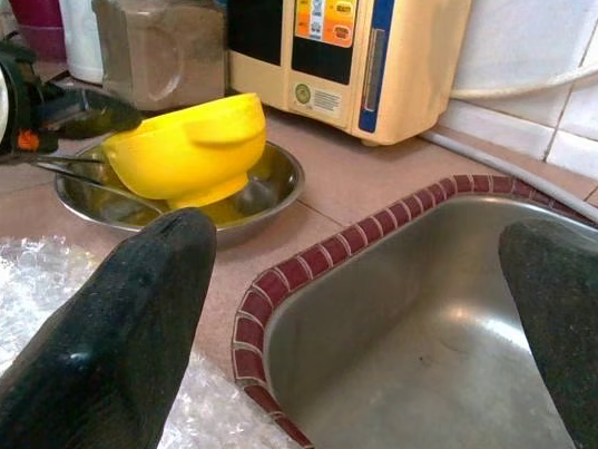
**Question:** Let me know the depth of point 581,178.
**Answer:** around 422 mm

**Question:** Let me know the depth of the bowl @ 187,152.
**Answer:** around 258 mm

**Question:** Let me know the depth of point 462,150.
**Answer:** around 439 mm

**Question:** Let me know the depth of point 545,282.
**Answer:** around 84 mm

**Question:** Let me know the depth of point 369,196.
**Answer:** around 358 mm

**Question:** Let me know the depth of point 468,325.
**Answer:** around 438 mm

